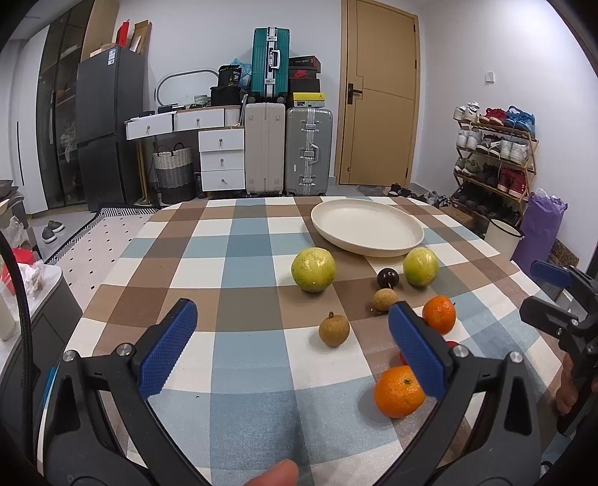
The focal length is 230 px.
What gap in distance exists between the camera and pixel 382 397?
119 mm

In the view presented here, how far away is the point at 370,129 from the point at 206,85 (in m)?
1.655

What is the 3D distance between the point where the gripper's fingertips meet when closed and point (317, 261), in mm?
105

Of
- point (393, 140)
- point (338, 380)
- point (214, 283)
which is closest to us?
point (338, 380)

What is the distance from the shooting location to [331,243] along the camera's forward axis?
0.329 meters

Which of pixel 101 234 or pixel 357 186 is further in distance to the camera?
pixel 357 186

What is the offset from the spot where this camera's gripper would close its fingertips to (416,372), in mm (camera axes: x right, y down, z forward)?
(49, 20, -63)

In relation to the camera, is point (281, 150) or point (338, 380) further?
point (281, 150)

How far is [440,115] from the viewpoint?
1756 millimetres

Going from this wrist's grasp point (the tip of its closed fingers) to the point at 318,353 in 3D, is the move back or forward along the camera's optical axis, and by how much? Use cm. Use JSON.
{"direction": "forward", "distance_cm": 5.1}

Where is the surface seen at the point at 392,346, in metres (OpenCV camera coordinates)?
(0.095, 0.107, 0.184)

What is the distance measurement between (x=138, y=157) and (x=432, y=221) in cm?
208.6

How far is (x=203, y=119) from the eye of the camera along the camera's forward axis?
143.3 centimetres

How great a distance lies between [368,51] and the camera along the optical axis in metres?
1.675

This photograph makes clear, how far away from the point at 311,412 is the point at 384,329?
0.112 meters

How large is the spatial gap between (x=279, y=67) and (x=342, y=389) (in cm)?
182.1

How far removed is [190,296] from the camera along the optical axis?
23.5cm

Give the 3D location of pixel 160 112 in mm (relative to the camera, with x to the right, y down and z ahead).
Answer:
(-1014, -928, 1366)

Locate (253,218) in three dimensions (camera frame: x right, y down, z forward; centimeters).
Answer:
(-7.2, -3.0, 42.7)

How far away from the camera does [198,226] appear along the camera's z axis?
1.267 feet

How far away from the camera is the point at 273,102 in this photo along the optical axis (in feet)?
4.951

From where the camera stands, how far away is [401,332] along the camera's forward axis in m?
0.086

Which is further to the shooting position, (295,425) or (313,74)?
(313,74)

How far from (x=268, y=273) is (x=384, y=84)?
8.012ft

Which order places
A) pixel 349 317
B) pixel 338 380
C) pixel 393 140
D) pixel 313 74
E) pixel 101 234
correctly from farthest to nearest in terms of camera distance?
pixel 393 140 → pixel 313 74 → pixel 101 234 → pixel 349 317 → pixel 338 380

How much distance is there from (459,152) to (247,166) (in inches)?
67.19

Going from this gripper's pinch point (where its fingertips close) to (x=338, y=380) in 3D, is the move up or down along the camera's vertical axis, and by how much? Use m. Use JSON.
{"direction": "down", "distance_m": 0.084}
